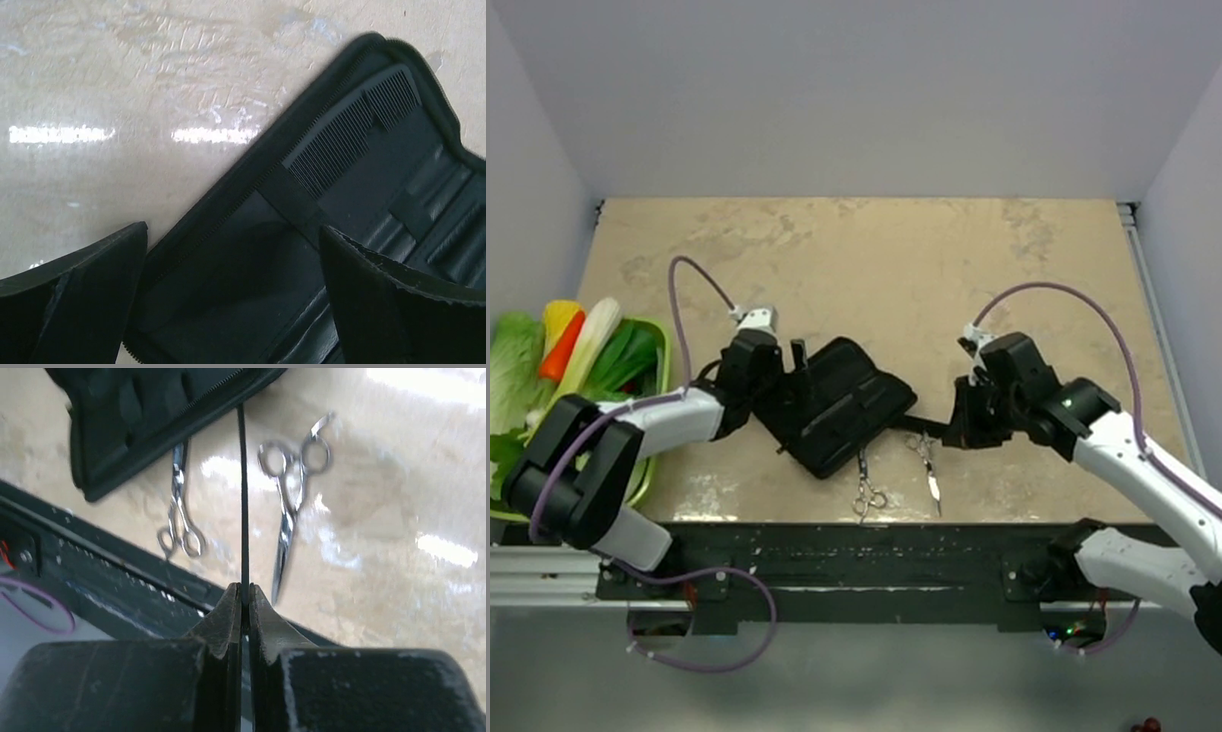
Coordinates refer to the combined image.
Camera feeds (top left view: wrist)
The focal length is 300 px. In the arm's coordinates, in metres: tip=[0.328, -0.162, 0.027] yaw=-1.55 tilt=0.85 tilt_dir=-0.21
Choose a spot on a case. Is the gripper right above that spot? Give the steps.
Case: at (229, 303)
Where the gripper would land: (229, 230)
Error right in the picture ≈ 0.000 m
Error up in the picture ≈ -0.040 m
Picture right, in the arm's axes = (cos(yaw), sin(yaw)) = (cos(-1.55), sin(-1.55)) = (0.021, -1.000)
Picture up, in the arm's axes = (-sin(yaw), cos(yaw)) = (1.000, 0.021)
Move = error right × picture right + error up × picture up = 0.000 × (0.021, -1.000) + (-0.040) × (1.000, 0.021) = (-0.040, -0.001) m
New position = tip + move = (0.328, -0.162) + (-0.040, -0.001) = (0.288, -0.163) m
Distance to move = √((-0.040)² + (-0.001)²) = 0.040 m
Lined up (within 0.02 m)? 0.040 ≥ 0.02, so no
